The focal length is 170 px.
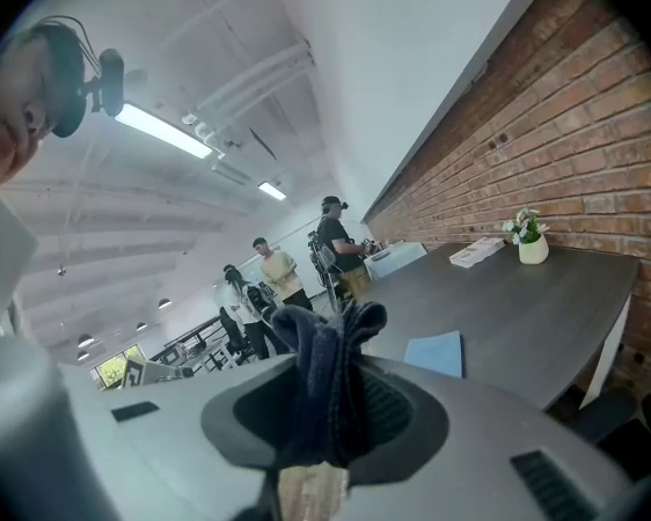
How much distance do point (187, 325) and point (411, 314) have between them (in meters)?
6.536

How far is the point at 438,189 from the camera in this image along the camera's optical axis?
1.021 m

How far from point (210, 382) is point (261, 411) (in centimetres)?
2.7

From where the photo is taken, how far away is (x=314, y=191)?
4875mm

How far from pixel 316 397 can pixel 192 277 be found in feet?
20.318

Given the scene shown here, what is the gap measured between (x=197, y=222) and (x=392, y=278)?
15.927 feet

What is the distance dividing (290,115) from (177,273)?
5360mm

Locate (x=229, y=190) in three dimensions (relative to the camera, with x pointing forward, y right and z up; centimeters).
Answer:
(356.8, -216.4, 161.2)

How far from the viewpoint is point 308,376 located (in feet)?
0.270

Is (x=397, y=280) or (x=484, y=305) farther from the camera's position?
(x=397, y=280)

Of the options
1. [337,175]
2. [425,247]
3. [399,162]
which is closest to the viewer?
[399,162]

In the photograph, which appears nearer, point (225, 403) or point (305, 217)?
point (225, 403)

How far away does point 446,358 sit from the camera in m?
0.331

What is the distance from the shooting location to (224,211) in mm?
4337

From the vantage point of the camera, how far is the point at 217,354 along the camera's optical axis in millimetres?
2783

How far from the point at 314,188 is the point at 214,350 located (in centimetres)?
455.1

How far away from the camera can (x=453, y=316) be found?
0.463 m

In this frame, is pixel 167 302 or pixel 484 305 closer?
pixel 484 305

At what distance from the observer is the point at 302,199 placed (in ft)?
16.190

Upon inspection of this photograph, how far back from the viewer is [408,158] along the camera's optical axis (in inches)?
39.97

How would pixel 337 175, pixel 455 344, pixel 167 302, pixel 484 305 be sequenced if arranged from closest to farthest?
1. pixel 455 344
2. pixel 484 305
3. pixel 337 175
4. pixel 167 302

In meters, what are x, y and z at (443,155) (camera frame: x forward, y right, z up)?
(0.798, 0.657, 0.597)

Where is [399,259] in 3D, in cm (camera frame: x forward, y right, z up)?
(173.9, 76.5, 1.0)
